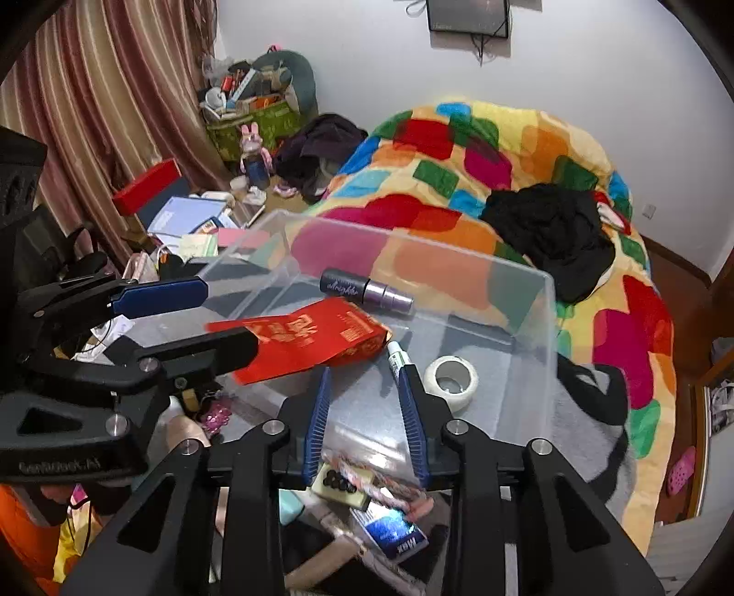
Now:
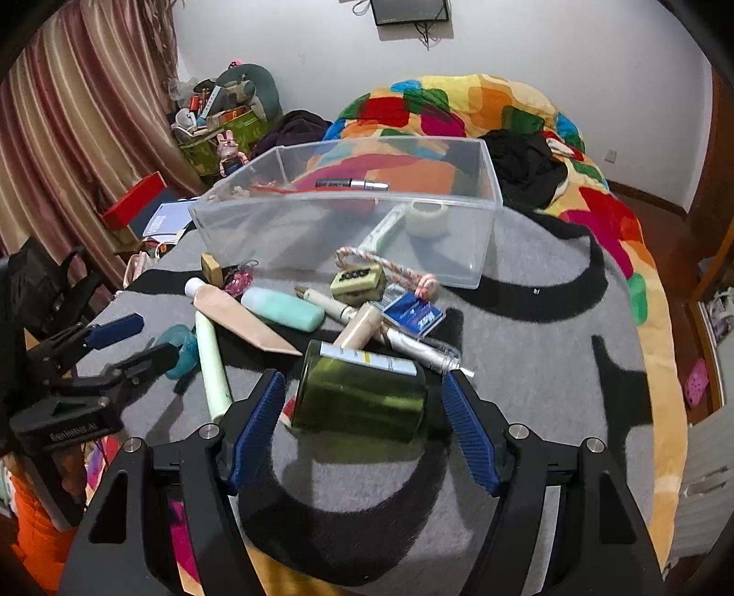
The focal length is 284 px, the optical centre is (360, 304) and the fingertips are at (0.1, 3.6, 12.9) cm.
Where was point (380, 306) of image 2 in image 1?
[363, 519]
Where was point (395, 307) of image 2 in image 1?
[377, 525]
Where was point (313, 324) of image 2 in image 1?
[288, 518]
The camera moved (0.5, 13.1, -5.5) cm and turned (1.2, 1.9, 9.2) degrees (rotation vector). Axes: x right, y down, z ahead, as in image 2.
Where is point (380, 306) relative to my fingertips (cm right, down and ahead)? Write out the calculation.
Same point in image 1: (363, 519)
Lens distortion: too large to triangulate
Estimated depth ~ 19.0 cm
Right of the camera = (x - centre x) * depth / focal length = (380 - 360) * 19.0 / 284 = 1.3 cm
Down from the camera = (y - centre y) * depth / focal length = (306 - 304) * 19.0 / 284 = 0.1 cm
From the fingertips = (right, down, depth) - fingertips = (1.3, 0.1, 19.0) - (0.1, 3.6, 12.9) = (1.2, -3.5, 6.1) cm
Between the fingers? no
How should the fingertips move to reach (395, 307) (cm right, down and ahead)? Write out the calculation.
Same point in image 1: (377, 525)
Lens distortion: too large to triangulate
Estimated depth ~ 18.7 cm
Right of the camera = (x - centre x) * depth / focal length = (395 - 360) * 18.7 / 284 = 2.3 cm
Down from the camera = (y - centre y) * depth / focal length = (307 - 304) * 18.7 / 284 = 0.2 cm
From the fingertips = (right, down, depth) - fingertips = (2.3, 0.2, 18.7) - (0.1, 3.6, 12.9) = (2.2, -3.4, 5.8) cm
Between the fingers? no
